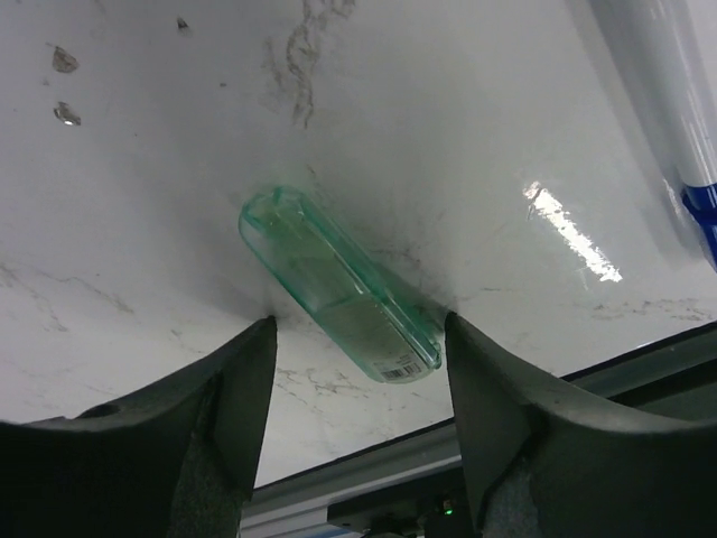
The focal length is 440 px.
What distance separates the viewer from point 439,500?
0.245m

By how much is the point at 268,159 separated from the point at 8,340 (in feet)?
0.452

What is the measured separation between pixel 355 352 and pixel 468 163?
0.221 feet

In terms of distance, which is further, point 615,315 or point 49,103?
point 615,315

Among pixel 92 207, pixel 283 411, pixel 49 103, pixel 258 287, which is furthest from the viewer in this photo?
pixel 283 411

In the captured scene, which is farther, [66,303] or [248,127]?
[66,303]

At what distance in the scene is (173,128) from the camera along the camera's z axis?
9.9cm

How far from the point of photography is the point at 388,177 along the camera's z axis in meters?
0.107

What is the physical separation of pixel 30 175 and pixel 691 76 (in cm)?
15.2

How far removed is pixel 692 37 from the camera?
82 millimetres

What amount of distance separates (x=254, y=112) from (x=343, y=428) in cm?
16.2

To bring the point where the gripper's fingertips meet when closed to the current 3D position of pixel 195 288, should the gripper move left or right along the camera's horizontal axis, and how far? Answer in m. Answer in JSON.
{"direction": "left", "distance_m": 0.052}

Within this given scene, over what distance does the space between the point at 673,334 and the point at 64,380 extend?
241 mm

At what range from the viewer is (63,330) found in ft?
0.521

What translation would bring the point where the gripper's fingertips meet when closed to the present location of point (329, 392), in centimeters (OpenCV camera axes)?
(-1.3, 3.3, 3.7)

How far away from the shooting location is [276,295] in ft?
0.463

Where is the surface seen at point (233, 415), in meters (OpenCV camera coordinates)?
(-0.029, 0.032, 0.098)

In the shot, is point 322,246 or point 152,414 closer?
point 152,414

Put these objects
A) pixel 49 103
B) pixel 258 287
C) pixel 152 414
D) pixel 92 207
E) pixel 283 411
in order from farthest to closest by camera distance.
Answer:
pixel 283 411 → pixel 258 287 → pixel 92 207 → pixel 49 103 → pixel 152 414

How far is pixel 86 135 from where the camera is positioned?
101mm

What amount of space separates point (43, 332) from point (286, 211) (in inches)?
4.66

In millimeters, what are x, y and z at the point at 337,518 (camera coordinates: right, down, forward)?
(-18, 166, 292)

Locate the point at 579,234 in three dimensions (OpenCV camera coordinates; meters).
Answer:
(0.058, -0.010, 0.119)

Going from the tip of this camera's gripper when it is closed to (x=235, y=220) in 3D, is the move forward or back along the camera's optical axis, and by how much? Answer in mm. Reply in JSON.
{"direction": "back", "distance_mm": 31}

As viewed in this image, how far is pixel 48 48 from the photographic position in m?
0.087

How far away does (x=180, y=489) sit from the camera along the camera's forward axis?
7.1 centimetres

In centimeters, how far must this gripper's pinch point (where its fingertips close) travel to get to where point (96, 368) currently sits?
11.3
